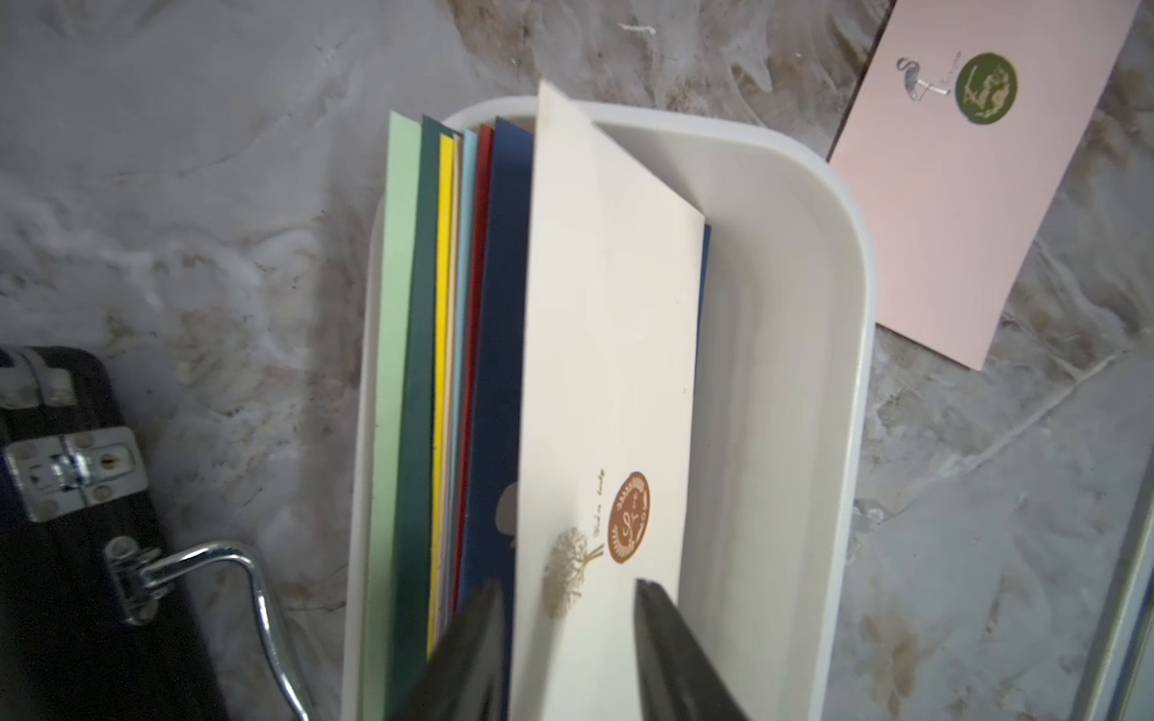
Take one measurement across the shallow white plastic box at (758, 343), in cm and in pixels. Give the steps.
Actual span ≈ 18.6 cm
Edge pixels: (716, 119), (825, 688)
Span in the image = √((825 − 716)² + (688 − 119)²) = 579 px
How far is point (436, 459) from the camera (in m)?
0.124
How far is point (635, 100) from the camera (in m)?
0.189
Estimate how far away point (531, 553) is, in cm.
9.2
